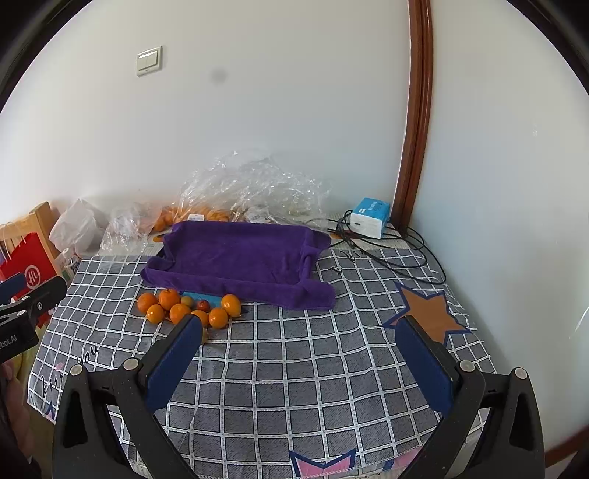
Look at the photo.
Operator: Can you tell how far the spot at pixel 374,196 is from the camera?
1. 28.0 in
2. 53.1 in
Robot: 1
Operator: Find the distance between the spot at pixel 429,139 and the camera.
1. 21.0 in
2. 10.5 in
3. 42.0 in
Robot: 1
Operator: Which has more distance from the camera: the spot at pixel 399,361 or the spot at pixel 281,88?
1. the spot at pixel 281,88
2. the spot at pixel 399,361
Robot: 1
